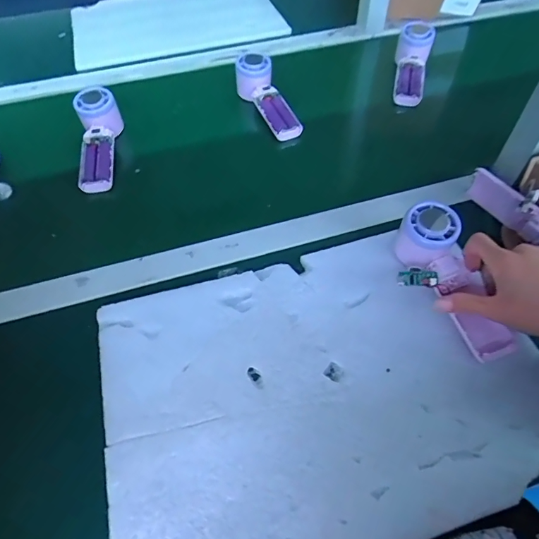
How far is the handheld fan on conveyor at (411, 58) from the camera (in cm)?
68.4
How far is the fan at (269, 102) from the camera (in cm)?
62.7
